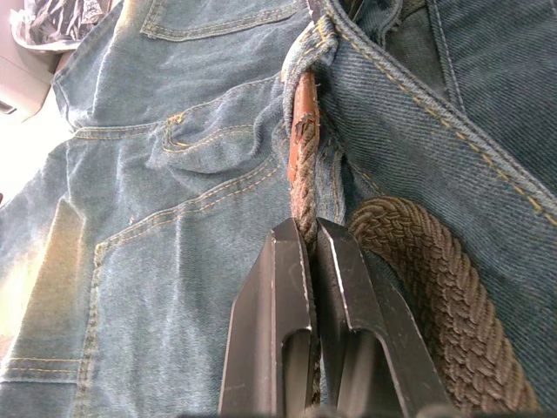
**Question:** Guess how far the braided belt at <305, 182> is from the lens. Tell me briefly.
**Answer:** Close to 3.6 in.

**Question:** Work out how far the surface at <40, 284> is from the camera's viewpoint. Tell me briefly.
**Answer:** Close to 8.9 in.

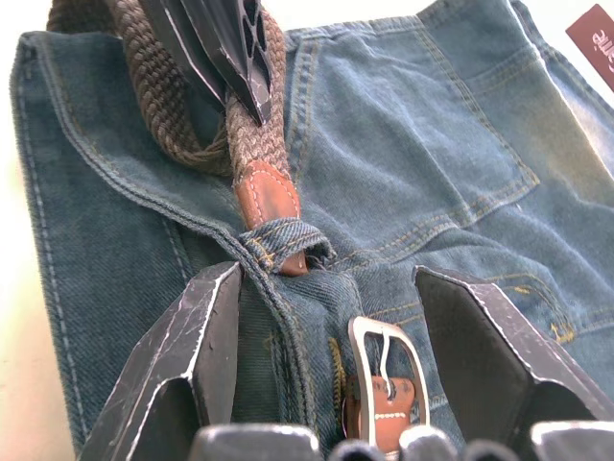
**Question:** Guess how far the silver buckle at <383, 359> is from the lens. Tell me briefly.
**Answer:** Close to 4.7 in.

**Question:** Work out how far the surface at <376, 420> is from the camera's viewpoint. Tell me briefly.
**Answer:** Close to 4.1 in.

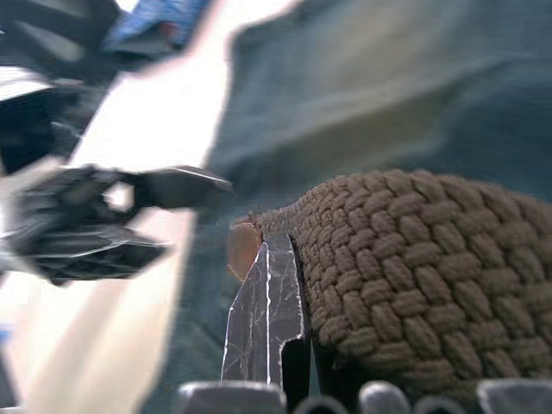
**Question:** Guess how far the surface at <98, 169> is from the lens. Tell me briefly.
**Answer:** Close to 8.0 in.

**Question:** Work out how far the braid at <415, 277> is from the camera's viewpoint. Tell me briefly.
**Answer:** Close to 2.3 in.

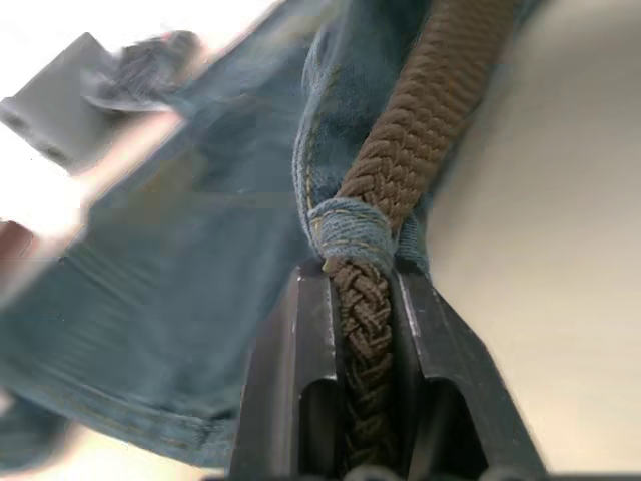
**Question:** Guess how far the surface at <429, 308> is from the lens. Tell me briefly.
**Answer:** Close to 2.6 in.

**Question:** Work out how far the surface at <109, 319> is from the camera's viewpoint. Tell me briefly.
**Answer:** Close to 8.9 in.

